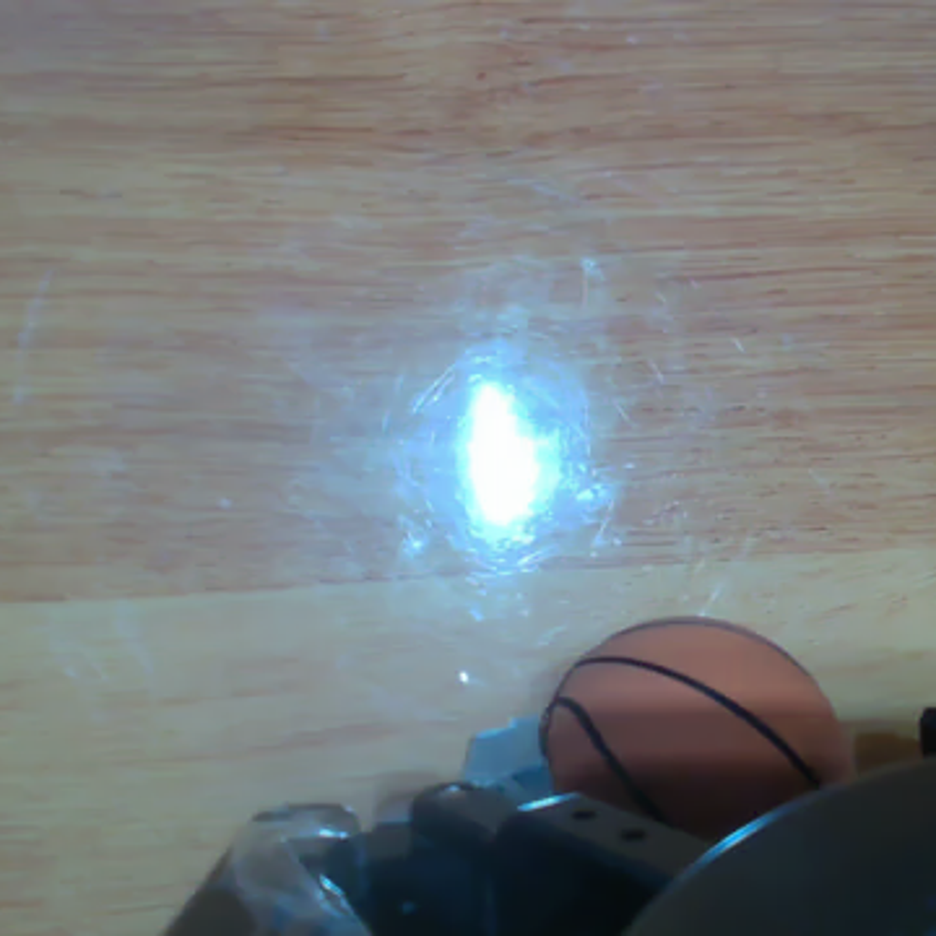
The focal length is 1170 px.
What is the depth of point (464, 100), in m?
0.275
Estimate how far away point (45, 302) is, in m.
0.270
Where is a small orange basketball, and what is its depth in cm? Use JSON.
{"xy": [695, 737], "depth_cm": 23.7}
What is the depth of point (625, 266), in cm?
27.1
